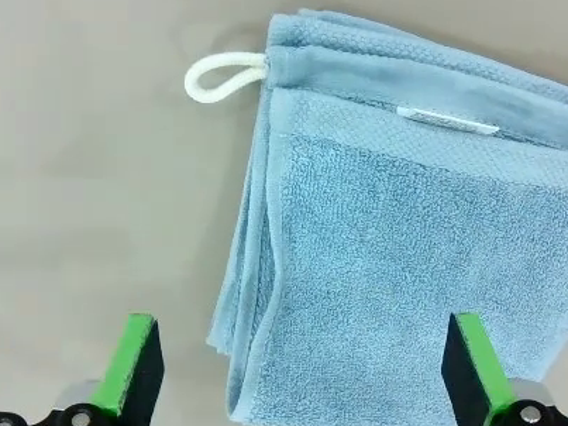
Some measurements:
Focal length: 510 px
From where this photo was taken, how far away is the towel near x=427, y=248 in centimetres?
Roughly 21.4 centimetres.
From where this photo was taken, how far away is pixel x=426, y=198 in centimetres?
Roughly 20.2 centimetres.
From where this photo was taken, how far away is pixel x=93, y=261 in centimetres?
Roughly 25.8 centimetres.
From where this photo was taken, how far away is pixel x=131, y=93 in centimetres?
Roughly 21.3 centimetres.
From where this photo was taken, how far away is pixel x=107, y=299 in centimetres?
Roughly 26.9 centimetres.
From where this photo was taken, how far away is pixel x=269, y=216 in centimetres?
Roughly 21.5 centimetres.
